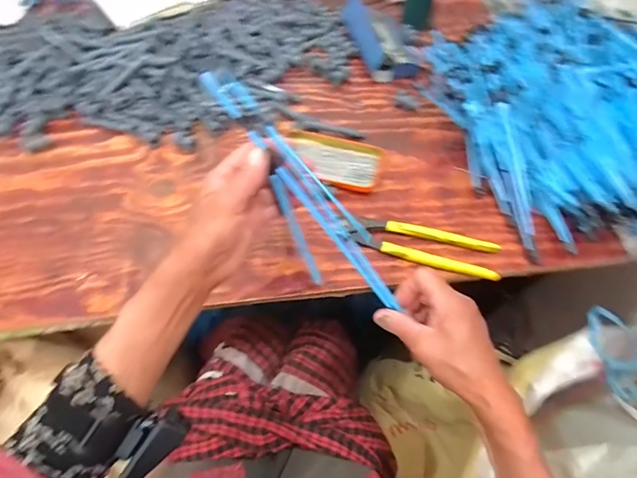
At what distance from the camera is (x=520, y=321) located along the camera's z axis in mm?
1096

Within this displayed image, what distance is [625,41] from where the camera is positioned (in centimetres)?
59.1

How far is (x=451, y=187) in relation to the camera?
542 millimetres

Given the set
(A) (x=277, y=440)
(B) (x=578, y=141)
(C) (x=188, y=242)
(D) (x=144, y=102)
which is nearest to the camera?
(C) (x=188, y=242)

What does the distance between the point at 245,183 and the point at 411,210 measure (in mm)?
273

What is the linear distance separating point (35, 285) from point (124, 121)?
0.27 meters

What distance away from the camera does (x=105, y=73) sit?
2.111 ft

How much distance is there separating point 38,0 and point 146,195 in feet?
2.09

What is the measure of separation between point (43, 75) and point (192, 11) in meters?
0.28

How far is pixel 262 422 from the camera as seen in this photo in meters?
0.55

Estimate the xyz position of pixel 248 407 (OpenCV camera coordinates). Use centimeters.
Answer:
(-10.4, 25.0, 58.2)

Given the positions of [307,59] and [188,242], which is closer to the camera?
[188,242]

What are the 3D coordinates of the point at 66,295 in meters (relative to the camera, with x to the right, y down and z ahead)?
(-0.306, 0.069, 0.474)

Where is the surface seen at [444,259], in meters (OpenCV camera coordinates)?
(0.155, 0.025, 0.479)

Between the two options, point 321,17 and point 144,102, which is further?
point 321,17

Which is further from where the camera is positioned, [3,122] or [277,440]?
[3,122]

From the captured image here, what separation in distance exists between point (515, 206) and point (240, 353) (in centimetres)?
46.7

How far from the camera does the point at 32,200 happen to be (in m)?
0.55

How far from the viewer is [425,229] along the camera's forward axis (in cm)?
49.3

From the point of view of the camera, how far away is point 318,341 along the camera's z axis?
2.176 ft

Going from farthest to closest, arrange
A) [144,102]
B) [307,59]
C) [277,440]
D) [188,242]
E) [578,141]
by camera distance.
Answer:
[307,59], [144,102], [277,440], [578,141], [188,242]

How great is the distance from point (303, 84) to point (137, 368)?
1.655 ft

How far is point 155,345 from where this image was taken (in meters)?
0.33
